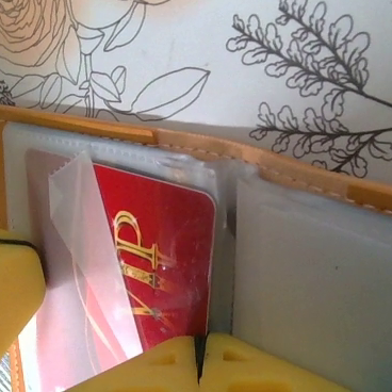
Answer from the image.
the card seen at x=170, y=252 along-axis offset from fingertips:
5 mm
sideways alignment to the card seen at x=170, y=252:
left by 6 mm
gripper-frame up/down to the card seen at x=170, y=252:
up by 24 mm
